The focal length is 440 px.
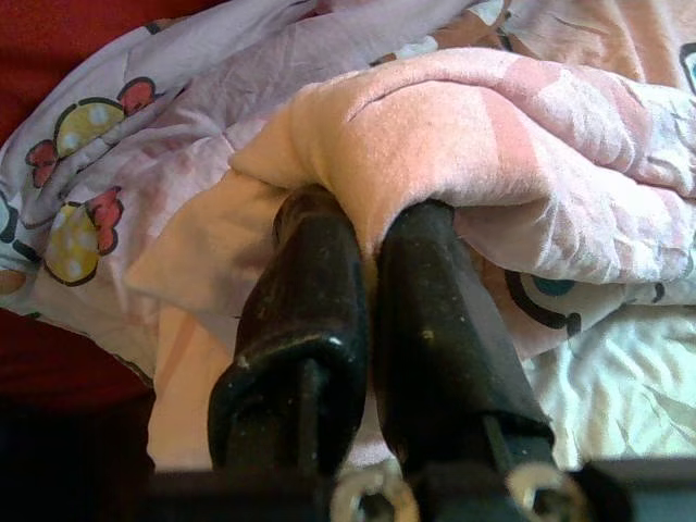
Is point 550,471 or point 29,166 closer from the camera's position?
point 550,471

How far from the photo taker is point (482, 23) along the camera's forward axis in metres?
0.392

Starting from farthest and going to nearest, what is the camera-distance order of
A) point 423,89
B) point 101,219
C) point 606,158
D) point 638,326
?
point 101,219, point 638,326, point 606,158, point 423,89

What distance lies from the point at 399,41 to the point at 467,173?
329 millimetres

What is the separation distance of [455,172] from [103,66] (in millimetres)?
378

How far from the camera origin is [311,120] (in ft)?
0.289

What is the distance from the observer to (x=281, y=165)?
9.7 cm

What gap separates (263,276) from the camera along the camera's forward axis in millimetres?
63

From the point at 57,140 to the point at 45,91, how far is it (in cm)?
4.3

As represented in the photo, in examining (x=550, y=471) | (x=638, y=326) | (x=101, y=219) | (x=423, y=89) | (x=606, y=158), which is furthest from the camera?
(x=101, y=219)

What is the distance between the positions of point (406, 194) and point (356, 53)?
0.318 meters

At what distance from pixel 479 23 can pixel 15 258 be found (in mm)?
455

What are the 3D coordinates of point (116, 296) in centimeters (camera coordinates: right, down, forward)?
(-16.8, 2.8, 32.1)

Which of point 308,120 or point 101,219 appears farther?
point 101,219

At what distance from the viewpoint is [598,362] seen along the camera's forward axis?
0.270 metres

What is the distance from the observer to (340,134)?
77 millimetres

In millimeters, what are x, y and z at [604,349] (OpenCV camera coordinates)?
(163, 57, 271)

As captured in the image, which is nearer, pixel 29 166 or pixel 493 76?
pixel 493 76

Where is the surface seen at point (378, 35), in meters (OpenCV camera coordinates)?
(0.028, -0.181, 0.350)

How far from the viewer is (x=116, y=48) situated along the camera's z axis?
36.0 cm

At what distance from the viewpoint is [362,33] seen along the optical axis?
34.5 cm

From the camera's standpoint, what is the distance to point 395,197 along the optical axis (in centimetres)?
6.5

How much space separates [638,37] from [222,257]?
1.490 ft
